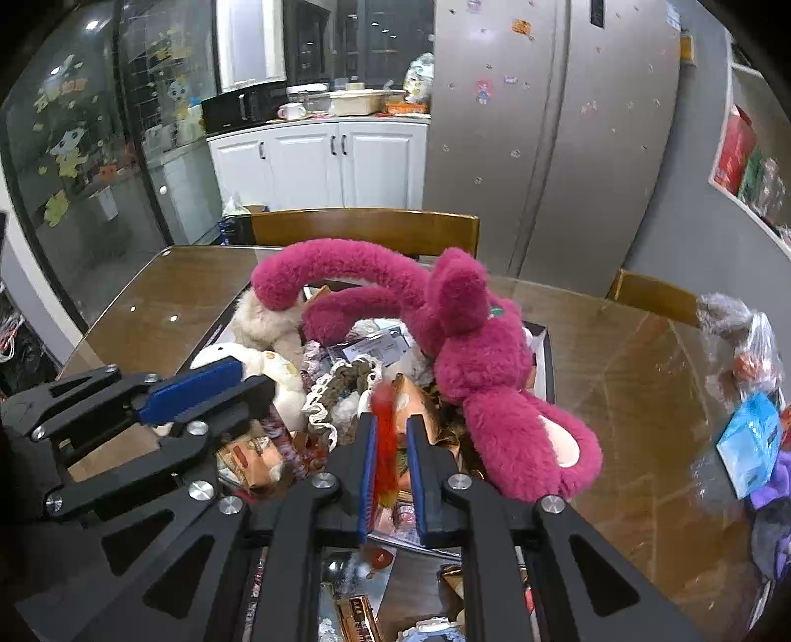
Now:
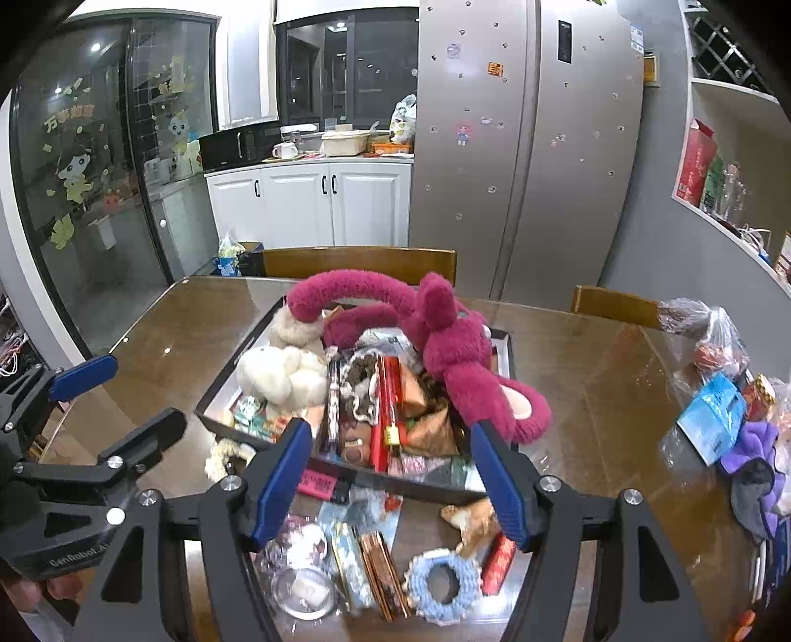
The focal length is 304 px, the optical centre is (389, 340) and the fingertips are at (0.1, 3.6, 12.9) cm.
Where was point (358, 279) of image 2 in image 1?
[343, 253]
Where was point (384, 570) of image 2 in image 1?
[366, 638]
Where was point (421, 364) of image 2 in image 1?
[432, 374]
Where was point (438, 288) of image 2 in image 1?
[464, 273]
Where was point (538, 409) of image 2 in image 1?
[587, 453]
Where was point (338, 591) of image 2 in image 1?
out of view
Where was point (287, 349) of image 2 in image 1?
[249, 350]
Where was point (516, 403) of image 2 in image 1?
[560, 446]
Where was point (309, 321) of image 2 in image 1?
[280, 308]
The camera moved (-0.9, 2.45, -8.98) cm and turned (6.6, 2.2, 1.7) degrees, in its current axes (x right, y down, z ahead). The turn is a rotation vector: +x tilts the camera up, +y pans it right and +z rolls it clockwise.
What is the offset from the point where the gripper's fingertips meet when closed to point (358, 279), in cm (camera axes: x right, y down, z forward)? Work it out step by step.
Same point in image 1: (343, 253)
Lens distortion: small
Corrected for the turn = (343, 253) rotated by (-6.6, -2.2, -1.7) degrees = (330, 291)
Parallax in x = 330 - 358 = -28 px
Pixels from centre = 330 - 389 = -59 px
Depth = (focal length · move right - pixels from centre · move ahead) / parallax = (304 · (-0.9) - (-59) · (-8.98)) / (-28) = (-273.6 - 529.82) / (-28) = -803.42 / (-28) = 28.7 cm
Right of the camera ≈ -3.0 cm
Down from the camera ≈ -5.9 cm
Offset = (right, down, depth) - fingertips = (-3.0, -5.9, 28.7) - (0.1, 3.6, 12.9) = (-3.1, -9.5, 15.8) cm
Between the fingers? no
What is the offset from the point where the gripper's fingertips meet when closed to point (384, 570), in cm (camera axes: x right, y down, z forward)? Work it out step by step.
Same point in image 1: (366, 638)
Lens distortion: too large to triangulate
Depth by eye ≈ 18.8 cm
Right of the camera ≈ -0.4 cm
Down from the camera ≈ 18.0 cm
Offset = (right, down, depth) - fingertips = (-0.4, 18.0, 18.8) - (0.1, 3.6, 12.9) = (-0.5, 14.4, 5.9) cm
Between the fingers? no
